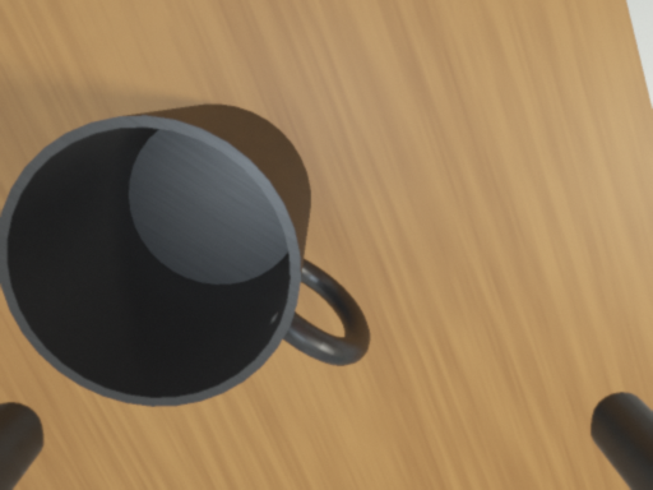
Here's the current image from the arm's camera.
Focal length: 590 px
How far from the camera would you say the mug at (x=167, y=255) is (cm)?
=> 28.3 centimetres
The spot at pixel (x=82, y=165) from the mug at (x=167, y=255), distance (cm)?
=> 8.8 centimetres
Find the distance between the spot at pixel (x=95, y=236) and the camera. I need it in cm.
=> 23.4 centimetres
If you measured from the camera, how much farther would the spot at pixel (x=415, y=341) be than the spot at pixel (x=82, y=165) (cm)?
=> 9.7 centimetres
